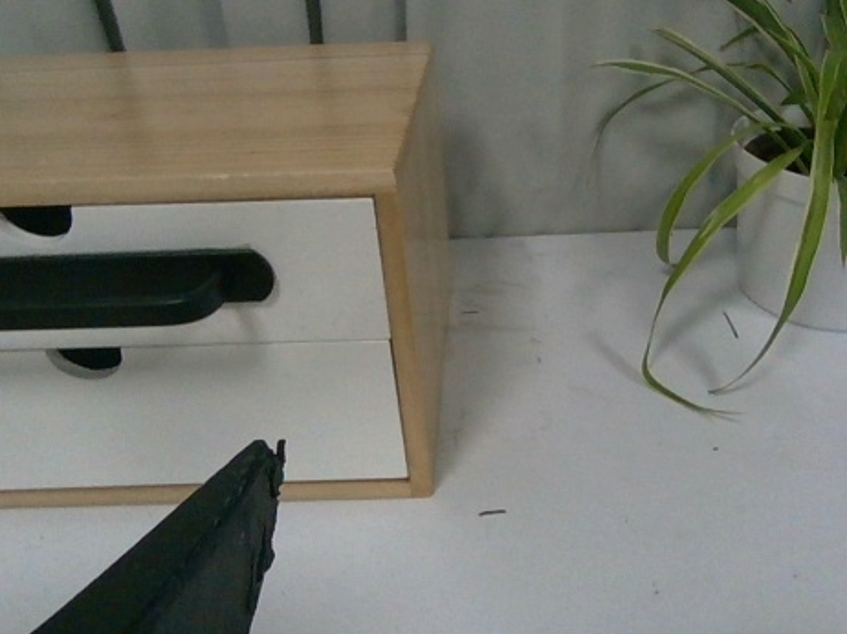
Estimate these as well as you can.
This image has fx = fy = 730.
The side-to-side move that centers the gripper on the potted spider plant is twenty centimetres right.
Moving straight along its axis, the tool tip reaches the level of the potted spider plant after thirty-five centimetres.
